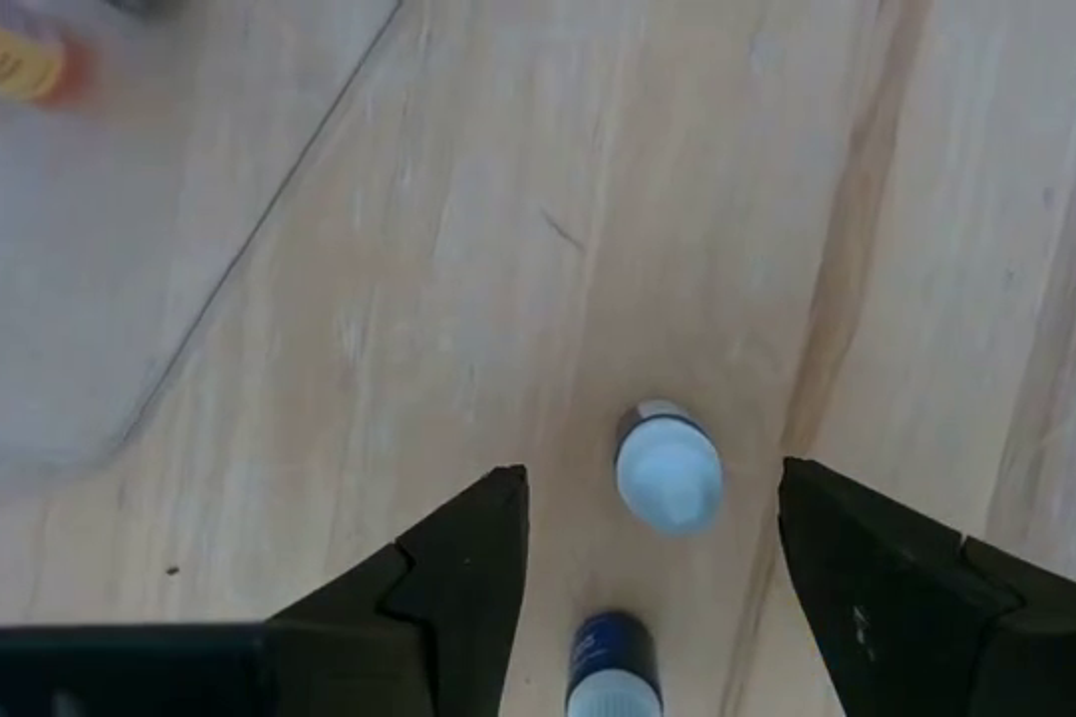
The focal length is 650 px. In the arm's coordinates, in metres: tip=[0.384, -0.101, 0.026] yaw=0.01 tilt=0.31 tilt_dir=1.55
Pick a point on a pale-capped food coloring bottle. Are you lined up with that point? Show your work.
Pale-capped food coloring bottle: pixel (666, 473)
Where the gripper would land: (649, 476)
Gap right in the picture ~ 0.002 m
Gap up in the picture ~ 0.002 m
Picture right, in the arm's axes = (cos(yaw), sin(yaw)) = (cos(0.01), sin(0.01)) = (1.000, 0.010)
Picture up, in the arm's axes = (-sin(yaw), cos(yaw)) = (-0.010, 1.000)
Move = gap right * picture right + gap up * picture up = 0.002 * (1.000, 0.010) + 0.002 * (-0.010, 1.000) = (0.002, 0.002) m
Target = tip + move = (0.384, -0.101) + (0.002, 0.002) = (0.386, -0.099) m
Length of the move = sqrt(0.002**2 + 0.002**2) = 0.003 m
Lined up (within 0.02 m)? 0.003 < 0.02, so yes
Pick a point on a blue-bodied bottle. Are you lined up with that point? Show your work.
Blue-bodied bottle: pixel (610, 668)
Where the gripper would land: (649, 476)
Gap right in the picture ~ -0.005 m
Gap up in the picture ~ -0.037 m
Picture right, in the arm's axes = (cos(yaw), sin(yaw)) = (cos(0.01), sin(0.01)) = (1.000, 0.010)
Picture up, in the arm's axes = (-sin(yaw), cos(yaw)) = (-0.010, 1.000)
Move = gap right * picture right + gap up * picture up = -0.005 * (1.000, 0.010) + (-0.037) * (-0.010, 1.000) = (-0.005, -0.037) m
Target = tip + move = (0.384, -0.101) + (-0.005, -0.037) = (0.379, -0.138) m
Length of the move = sqrt((-0.005)**2 + (-0.037)**2) = 0.037 m
Lined up (within 0.02 m)? 0.037 >= 0.02, so no
